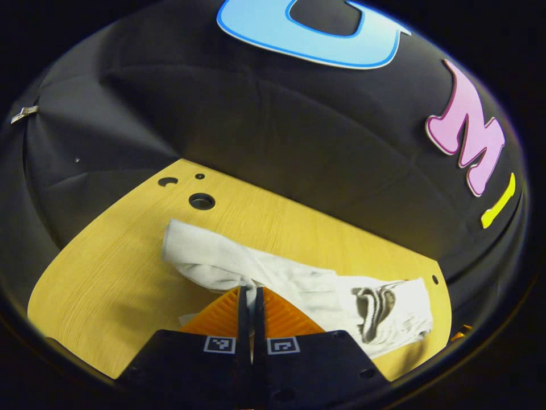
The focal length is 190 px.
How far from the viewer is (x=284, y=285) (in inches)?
8.50

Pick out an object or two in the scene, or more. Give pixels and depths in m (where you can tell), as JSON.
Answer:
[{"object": "wooden table", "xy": [107, 285]}, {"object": "trousers", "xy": [300, 287], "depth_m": 0.224}]

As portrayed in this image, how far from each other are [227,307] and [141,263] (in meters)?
0.171

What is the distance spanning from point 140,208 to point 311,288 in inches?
12.58

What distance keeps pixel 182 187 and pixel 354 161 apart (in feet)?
1.158

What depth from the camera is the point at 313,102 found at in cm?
24.0

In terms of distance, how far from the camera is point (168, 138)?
0.350 metres

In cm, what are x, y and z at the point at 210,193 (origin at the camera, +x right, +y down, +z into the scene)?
(-13.2, -2.9, 37.2)

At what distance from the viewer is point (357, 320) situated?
0.676ft

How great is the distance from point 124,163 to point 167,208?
0.873 feet

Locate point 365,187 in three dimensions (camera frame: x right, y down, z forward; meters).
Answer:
(0.202, -0.043, 0.359)

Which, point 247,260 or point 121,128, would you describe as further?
point 121,128

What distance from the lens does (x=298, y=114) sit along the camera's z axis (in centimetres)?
26.4

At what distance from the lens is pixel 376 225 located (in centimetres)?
44.9

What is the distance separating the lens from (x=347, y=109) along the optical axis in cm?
23.5

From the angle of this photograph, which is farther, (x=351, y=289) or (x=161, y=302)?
(x=351, y=289)

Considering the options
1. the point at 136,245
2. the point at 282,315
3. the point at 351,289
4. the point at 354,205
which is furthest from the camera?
the point at 354,205

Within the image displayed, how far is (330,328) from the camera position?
18.1cm
